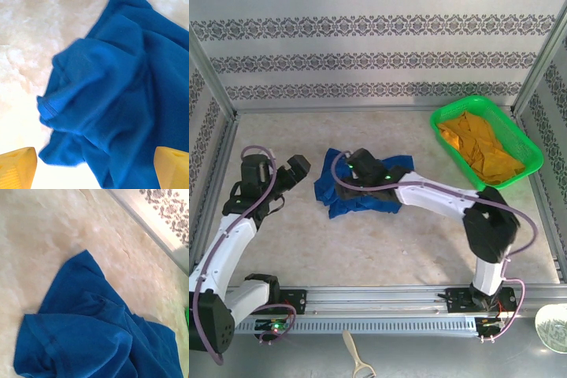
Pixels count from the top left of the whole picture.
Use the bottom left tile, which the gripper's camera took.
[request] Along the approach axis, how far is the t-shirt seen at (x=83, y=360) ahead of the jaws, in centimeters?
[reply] 11.1 centimeters
